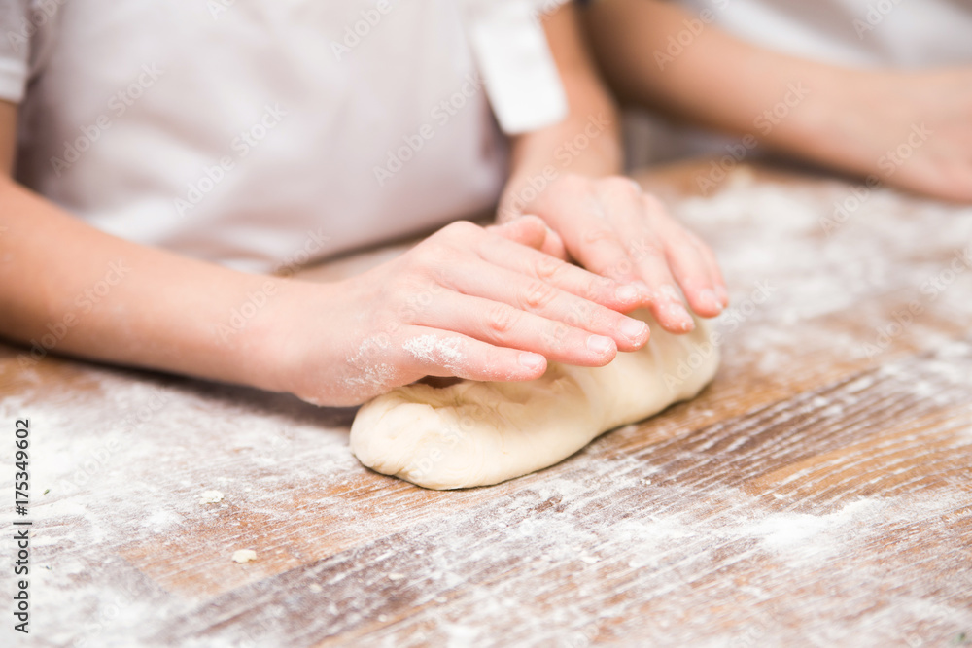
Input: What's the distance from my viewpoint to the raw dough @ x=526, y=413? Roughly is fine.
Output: I'd estimate 46 cm.
